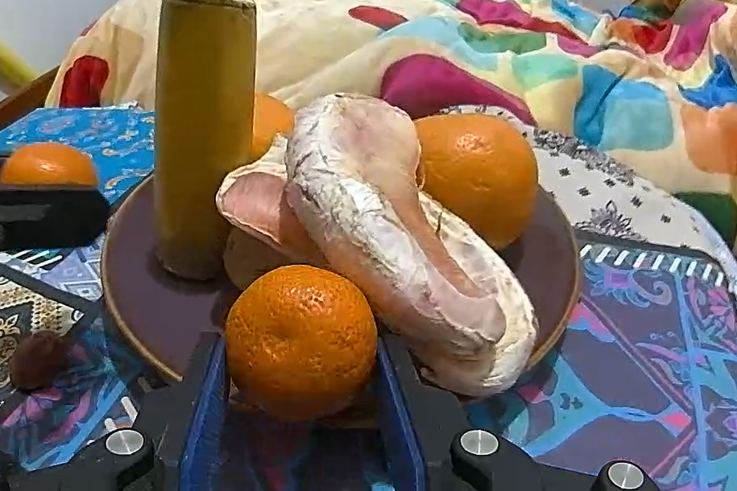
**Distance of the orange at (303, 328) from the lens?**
4.1 inches.

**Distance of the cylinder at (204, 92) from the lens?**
6.4 inches.

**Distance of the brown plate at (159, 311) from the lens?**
6.9 inches.

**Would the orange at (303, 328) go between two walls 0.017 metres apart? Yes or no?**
No.

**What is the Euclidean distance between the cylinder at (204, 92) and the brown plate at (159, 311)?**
3.1 inches.

